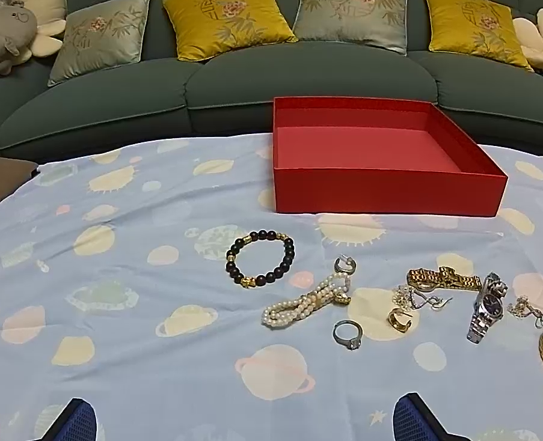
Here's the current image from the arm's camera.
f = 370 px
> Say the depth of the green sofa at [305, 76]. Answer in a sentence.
The camera is 0.977 m from the green sofa at [305, 76].
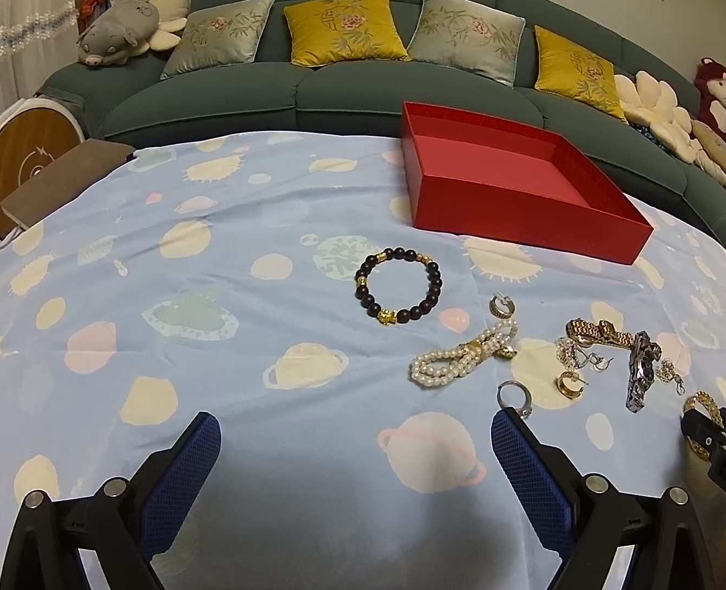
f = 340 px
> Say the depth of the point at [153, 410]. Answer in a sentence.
The camera is 0.146 m from the point at [153, 410].
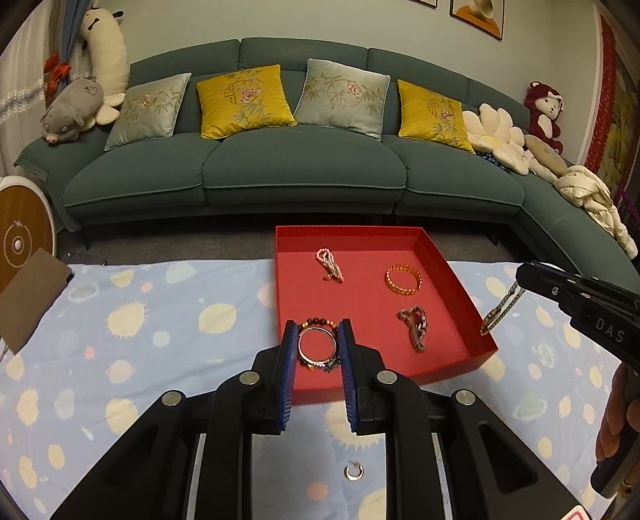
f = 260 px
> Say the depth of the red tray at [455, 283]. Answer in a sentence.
The camera is 0.318 m from the red tray at [455, 283].
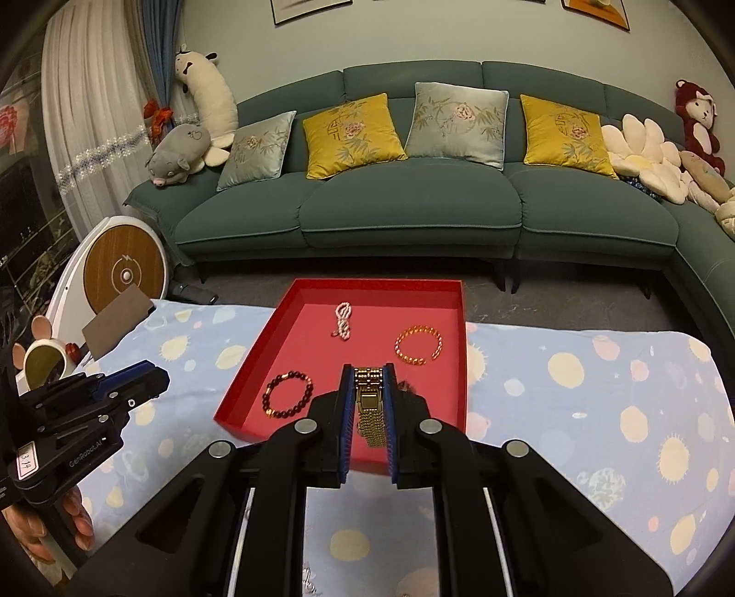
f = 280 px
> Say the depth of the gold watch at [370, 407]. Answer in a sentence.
The camera is 0.127 m from the gold watch at [370, 407].
